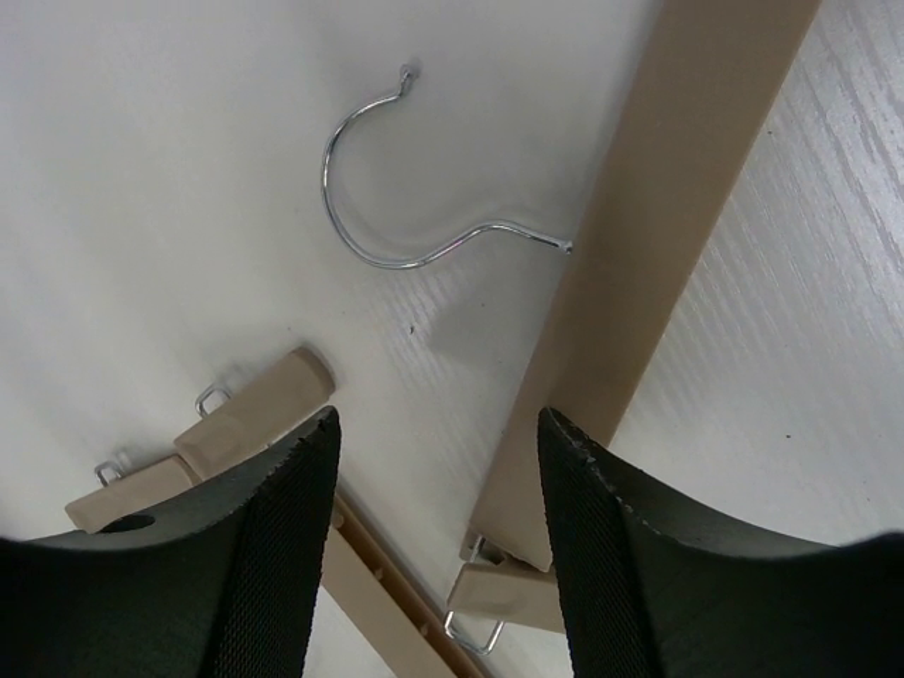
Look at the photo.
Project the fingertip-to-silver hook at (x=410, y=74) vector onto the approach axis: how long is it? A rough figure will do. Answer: 7 cm
